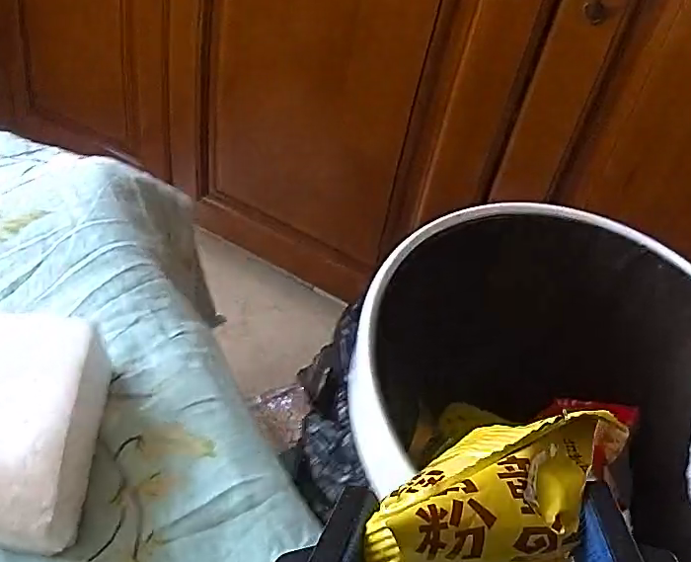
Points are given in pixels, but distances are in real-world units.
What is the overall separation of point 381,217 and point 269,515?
556 mm

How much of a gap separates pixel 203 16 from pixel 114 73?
226 millimetres

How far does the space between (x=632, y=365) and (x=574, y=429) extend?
23.5 cm

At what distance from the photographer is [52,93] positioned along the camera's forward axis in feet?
3.083

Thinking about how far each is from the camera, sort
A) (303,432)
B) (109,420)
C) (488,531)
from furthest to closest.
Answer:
(303,432) → (109,420) → (488,531)

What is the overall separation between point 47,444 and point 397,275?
5.89 inches

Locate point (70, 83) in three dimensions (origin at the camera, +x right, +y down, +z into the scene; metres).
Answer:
(-0.464, -0.327, 0.899)

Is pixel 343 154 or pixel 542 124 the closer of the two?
pixel 542 124

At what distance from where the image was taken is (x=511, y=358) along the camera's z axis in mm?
339

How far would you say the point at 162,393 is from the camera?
0.729ft

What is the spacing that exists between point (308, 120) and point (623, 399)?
49.6 cm

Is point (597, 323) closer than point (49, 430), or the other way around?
point (49, 430)

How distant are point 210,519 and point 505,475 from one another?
12.5 centimetres

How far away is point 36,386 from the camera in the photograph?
18.7cm

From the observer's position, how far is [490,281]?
30.2 centimetres

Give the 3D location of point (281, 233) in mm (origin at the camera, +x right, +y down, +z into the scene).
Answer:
(-89, -65, 838)

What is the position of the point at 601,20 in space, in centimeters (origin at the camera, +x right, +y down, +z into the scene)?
(20.6, -22.9, 45.3)

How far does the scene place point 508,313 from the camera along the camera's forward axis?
0.319 metres

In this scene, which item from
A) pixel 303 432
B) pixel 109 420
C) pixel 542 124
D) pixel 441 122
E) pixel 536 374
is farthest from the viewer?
pixel 441 122

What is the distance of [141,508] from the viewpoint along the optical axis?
19.1 centimetres

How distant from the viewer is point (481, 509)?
9.6 centimetres

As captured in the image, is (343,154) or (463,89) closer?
(463,89)

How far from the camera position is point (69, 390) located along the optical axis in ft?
0.617
